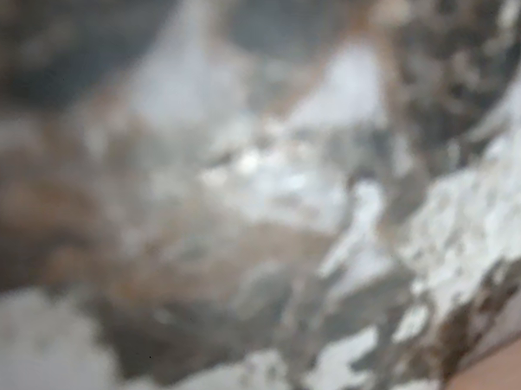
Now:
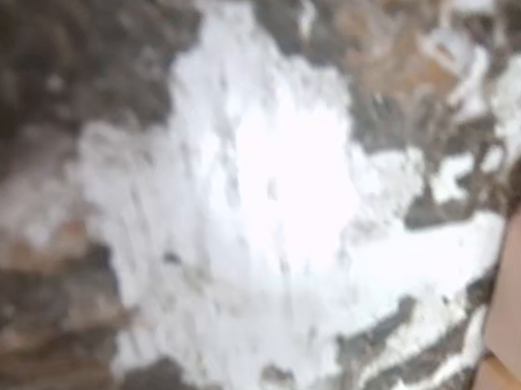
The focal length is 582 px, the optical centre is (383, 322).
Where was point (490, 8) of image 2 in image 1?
[377, 116]
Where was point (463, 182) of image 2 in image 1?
[362, 363]
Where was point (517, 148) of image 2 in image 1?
[451, 298]
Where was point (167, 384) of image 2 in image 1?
out of view
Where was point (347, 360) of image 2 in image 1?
out of view
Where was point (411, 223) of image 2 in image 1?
out of view
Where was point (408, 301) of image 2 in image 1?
out of view
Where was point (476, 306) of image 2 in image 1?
out of view
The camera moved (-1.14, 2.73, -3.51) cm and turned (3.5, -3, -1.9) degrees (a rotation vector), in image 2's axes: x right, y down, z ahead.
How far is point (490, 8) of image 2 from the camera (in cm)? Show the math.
In image 1: (377, 116)
Lens distortion: small, but non-square pixels can throw off triangulation
Depth by eye ≈ 7.3 cm
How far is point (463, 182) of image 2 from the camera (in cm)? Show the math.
In image 1: (362, 363)
Lens distortion: small, but non-square pixels can throw off triangulation
Depth by eye ≈ 9.0 cm
